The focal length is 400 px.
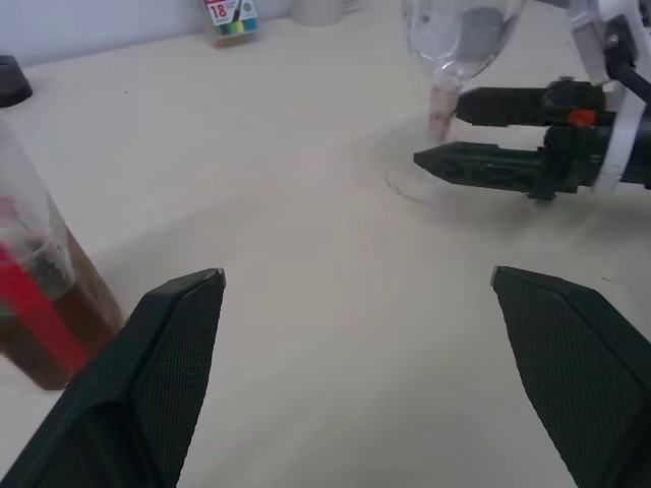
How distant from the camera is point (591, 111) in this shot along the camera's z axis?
0.725 ft

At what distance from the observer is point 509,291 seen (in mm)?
96

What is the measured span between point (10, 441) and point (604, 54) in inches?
12.85

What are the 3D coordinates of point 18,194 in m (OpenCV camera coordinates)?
(-0.109, -0.018, 0.138)

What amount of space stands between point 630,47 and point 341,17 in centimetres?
50.4

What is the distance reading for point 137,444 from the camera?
59 millimetres

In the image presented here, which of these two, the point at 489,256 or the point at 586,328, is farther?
the point at 489,256

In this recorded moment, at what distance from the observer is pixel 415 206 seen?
0.289m

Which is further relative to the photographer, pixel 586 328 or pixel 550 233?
pixel 550 233

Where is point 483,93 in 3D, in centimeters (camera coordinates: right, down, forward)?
(11.2, -11.0, 28.5)

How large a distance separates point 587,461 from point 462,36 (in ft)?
0.692

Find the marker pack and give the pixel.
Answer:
[229,18]

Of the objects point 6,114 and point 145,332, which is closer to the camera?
point 145,332

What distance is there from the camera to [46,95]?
43.2 cm

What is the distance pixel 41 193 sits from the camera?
0.155 m

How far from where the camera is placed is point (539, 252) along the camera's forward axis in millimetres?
257

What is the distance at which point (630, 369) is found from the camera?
0.060m

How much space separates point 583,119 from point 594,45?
0.145 ft
